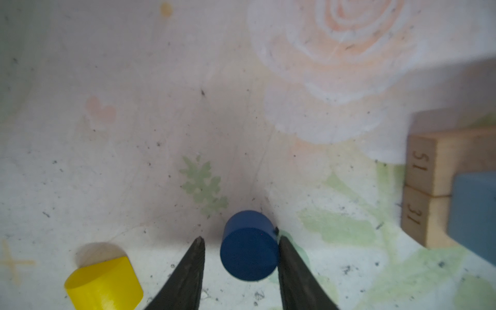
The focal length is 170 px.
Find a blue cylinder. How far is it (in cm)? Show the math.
Position in the image: (249, 249)
Opposite edges: (221, 245), (278, 245)
Span in the image = 278 - 221 = 57 px
Physical span ≈ 2.8 cm
Depth = focal length * physical span / span in the image = 170 * 2.8 / 57 = 8.4 cm
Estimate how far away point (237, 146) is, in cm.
9.2
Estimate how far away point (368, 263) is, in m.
0.101
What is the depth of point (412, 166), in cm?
8.6
